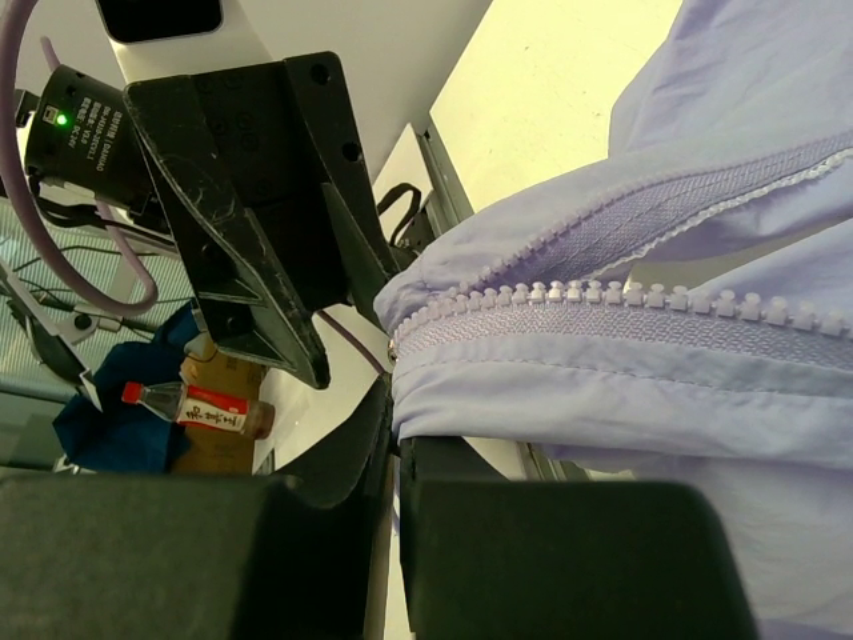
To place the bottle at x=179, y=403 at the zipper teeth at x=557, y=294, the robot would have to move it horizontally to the right in the image.
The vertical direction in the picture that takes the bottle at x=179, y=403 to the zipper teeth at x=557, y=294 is up.
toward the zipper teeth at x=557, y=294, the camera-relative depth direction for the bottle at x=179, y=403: closer
